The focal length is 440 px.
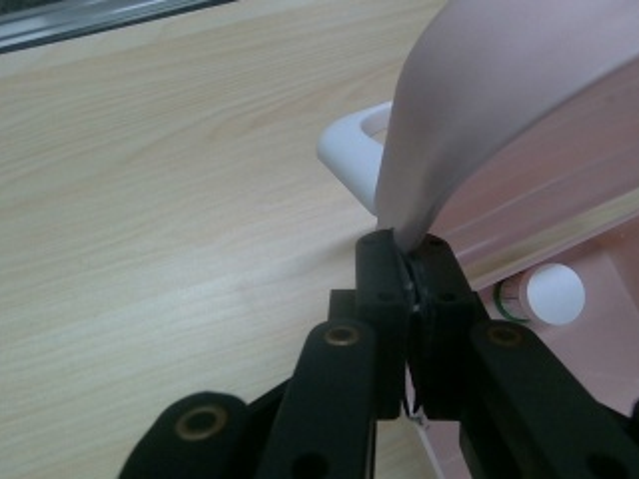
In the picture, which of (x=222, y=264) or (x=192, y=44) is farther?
(x=192, y=44)

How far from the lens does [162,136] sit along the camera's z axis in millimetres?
346

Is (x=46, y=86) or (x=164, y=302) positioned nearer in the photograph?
(x=164, y=302)

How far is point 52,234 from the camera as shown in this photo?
13.04 inches

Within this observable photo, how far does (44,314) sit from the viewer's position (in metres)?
0.321

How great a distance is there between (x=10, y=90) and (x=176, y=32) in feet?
0.432

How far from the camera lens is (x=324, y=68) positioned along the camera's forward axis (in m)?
0.359

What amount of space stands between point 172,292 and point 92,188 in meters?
0.100

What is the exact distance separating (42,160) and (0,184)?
3.3 cm

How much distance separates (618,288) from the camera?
324 mm

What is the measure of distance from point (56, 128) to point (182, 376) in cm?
21.0

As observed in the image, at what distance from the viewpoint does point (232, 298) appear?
0.324m

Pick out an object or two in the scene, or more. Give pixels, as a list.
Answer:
- white handle (354, 150)

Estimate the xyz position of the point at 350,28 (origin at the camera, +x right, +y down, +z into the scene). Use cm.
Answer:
(2.7, -17.9, 36.6)

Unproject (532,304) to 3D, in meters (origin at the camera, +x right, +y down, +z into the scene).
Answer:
(0.136, 0.042, 0.266)

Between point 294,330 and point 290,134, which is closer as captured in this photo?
point 294,330

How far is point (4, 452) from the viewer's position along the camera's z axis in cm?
30.5

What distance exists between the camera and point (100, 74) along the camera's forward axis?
0.355 m
